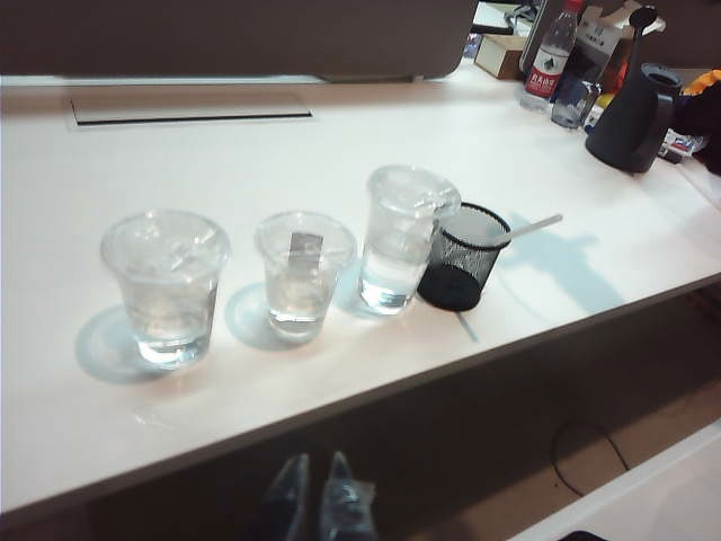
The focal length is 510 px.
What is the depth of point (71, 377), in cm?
44.3
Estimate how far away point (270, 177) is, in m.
0.74
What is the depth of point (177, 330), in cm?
43.3
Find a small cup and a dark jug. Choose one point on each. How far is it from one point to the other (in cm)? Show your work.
Small cup: at (166, 256), depth ~ 40.3 cm
Dark jug: at (626, 135), depth ~ 97.1 cm
Offset across the image ~ 68.9 cm
Depth offset = 97.1 - 40.3 = 56.8 cm
Straight-line distance = sqrt(offset across the image**2 + depth offset**2) = sqrt(68.9**2 + 56.8**2) = 89.3 cm
